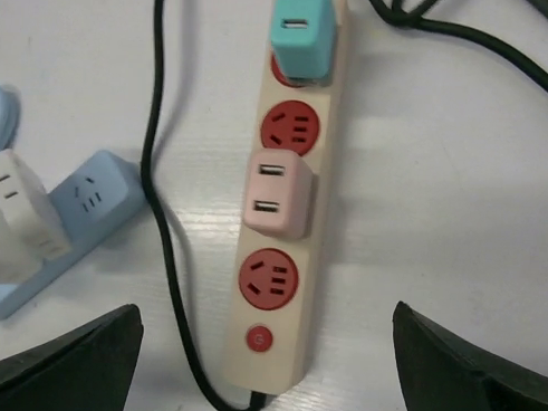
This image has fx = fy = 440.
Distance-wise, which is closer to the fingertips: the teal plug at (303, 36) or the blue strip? Pretty sure it's the teal plug.
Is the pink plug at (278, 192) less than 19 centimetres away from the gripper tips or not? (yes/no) Yes
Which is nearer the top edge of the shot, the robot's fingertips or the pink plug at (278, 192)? The pink plug at (278, 192) is closer to the top edge than the robot's fingertips.
